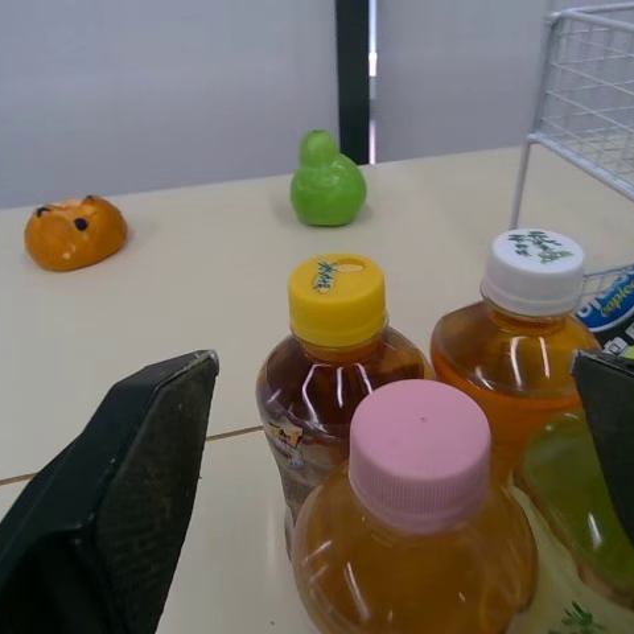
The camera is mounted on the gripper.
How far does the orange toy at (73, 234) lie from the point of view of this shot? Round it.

44 cm

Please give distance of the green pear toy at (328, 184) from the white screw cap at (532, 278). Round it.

35 cm

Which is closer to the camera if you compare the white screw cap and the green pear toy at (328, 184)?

the white screw cap

